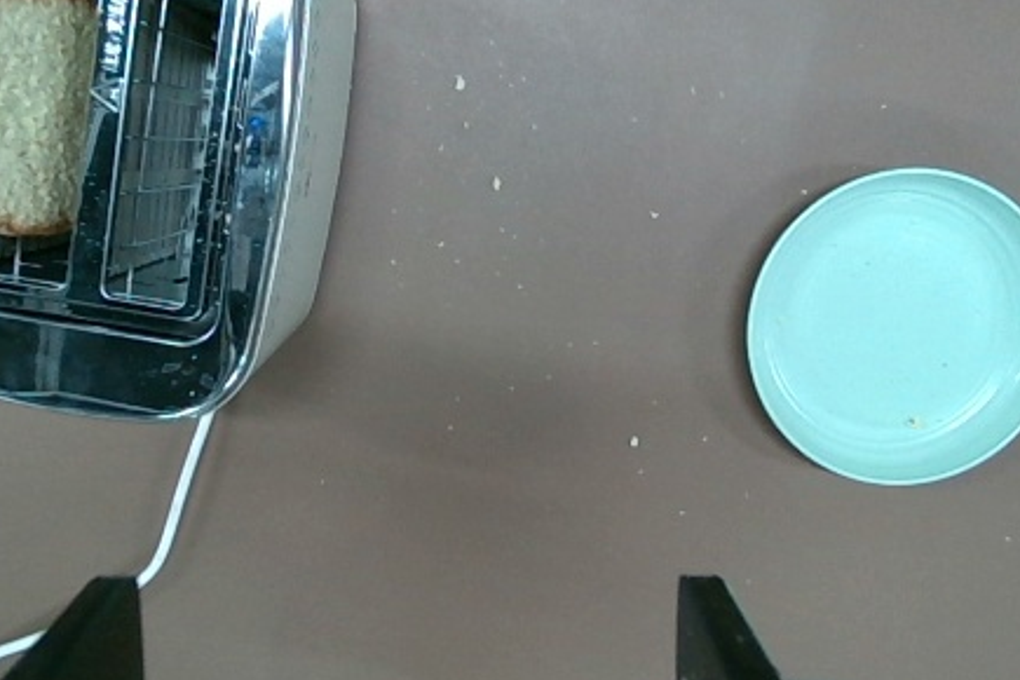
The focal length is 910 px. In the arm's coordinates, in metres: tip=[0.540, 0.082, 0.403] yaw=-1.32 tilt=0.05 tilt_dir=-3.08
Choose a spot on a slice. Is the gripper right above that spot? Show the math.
Slice: pixel (10, 43)
Going straight down, the gripper lands at: (460, 261)
Error right in the picture: about -0.170 m
Error up in the picture: about 0.120 m
Picture right, in the arm's axes = (cos(yaw), sin(yaw)) = (cos(-1.32), sin(-1.32)) = (0.248, -0.969)
Picture up, in the arm's axes = (-sin(yaw), cos(yaw)) = (0.969, 0.248)
Move = error right * picture right + error up * picture up = -0.170 * (0.248, -0.969) + 0.120 * (0.969, 0.248) = (0.074, 0.194) m
New position = tip + move = (0.540, 0.082) + (0.074, 0.194) = (0.614, 0.276) m
Distance to move = sqrt(0.074^2 + 0.194^2) = 0.208 m
Lined up (within 0.02 m)? 0.208 >= 0.02, so no
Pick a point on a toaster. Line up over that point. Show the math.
Toaster: pixel (141, 313)
Going straight down, the gripper lands at: (460, 261)
Error right in the picture: about -0.133 m
Error up in the picture: about 0.007 m (measured in the arm's xy plane; from this camera angle, the point appears below the landing spot)
Picture right, in the arm's axes = (cos(yaw), sin(yaw)) = (cos(-1.32), sin(-1.32)) = (0.248, -0.969)
Picture up, in the arm's axes = (-sin(yaw), cos(yaw)) = (0.969, 0.248)
Move = error right * picture right + error up * picture up = -0.133 * (0.248, -0.969) + 0.007 * (0.969, 0.248) = (-0.026, 0.131) m
New position = tip + move = (0.540, 0.082) + (-0.026, 0.131) = (0.514, 0.213) m
Distance to move = sqrt((-0.026)^2 + 0.131^2) = 0.134 m
Already lined up (within 0.02 m)? 0.134 >= 0.02, so no
